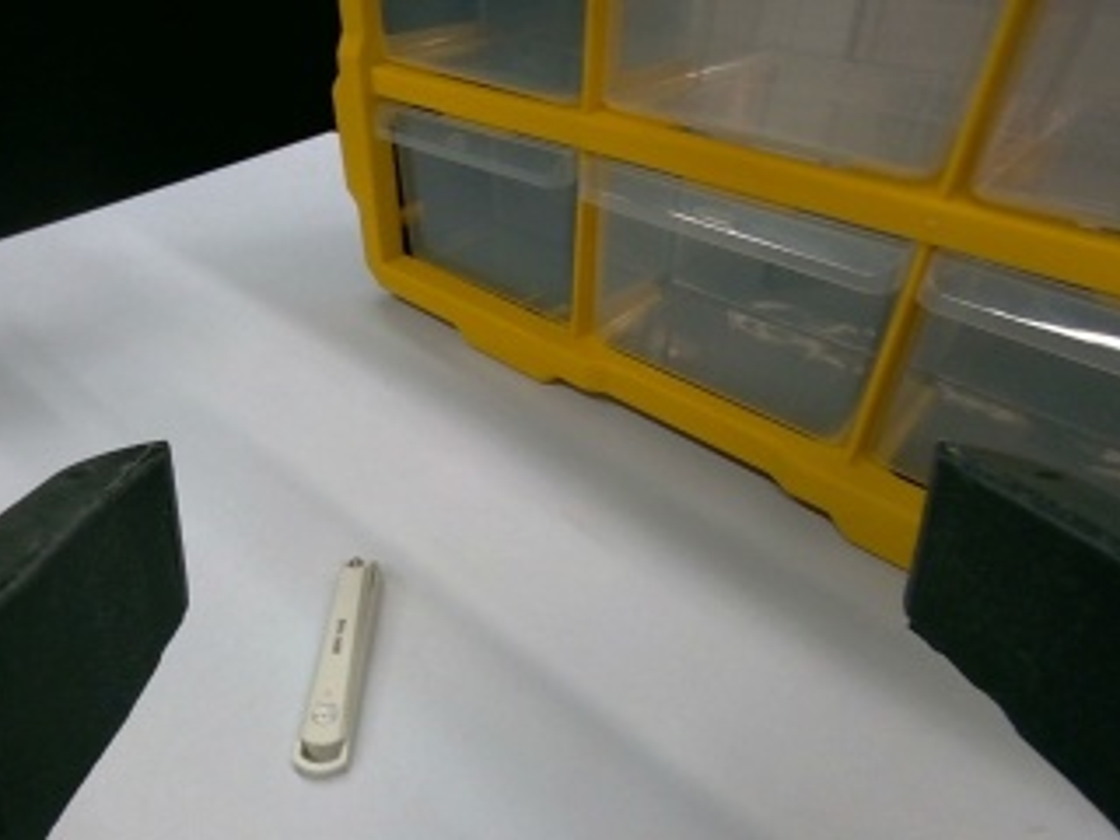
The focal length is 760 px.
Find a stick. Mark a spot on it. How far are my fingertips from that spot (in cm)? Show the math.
Where the fingertips would meet: at (534, 463), depth ≈ 11.2 cm
Stick: at (334, 666), depth ≈ 22.2 cm
Ahead = object depth − fingertip depth = 22.2 − 11.2 = 11.0 cm
Right of the fingertips ≈ -5.0 cm
Down from the fingertips ≈ 6.6 cm
Straight-line distance = √(ahead² + right² + down²) = √(11.0² + (-5.0)² + 6.6²) = 13.8 cm
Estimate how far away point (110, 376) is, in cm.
36.9
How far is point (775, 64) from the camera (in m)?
0.224
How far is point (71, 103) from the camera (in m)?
1.255
